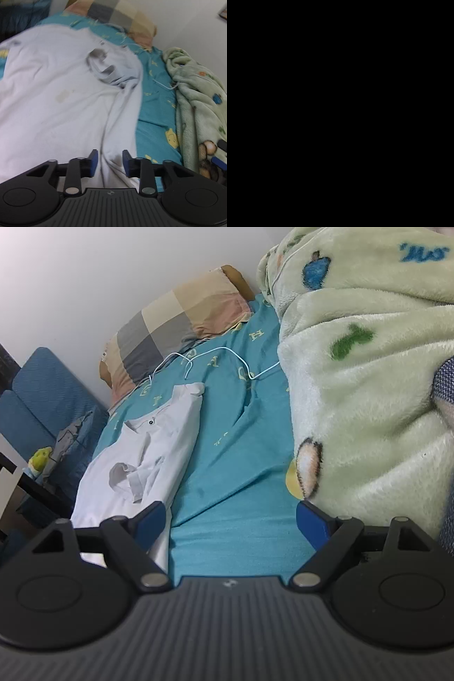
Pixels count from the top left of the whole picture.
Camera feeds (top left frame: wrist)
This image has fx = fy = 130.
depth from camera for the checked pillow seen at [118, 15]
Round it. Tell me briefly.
Its depth is about 77 centimetres.
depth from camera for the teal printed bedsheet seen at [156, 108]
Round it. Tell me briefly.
Its depth is about 42 centimetres.
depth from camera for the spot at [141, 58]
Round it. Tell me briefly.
Its depth is about 66 centimetres.
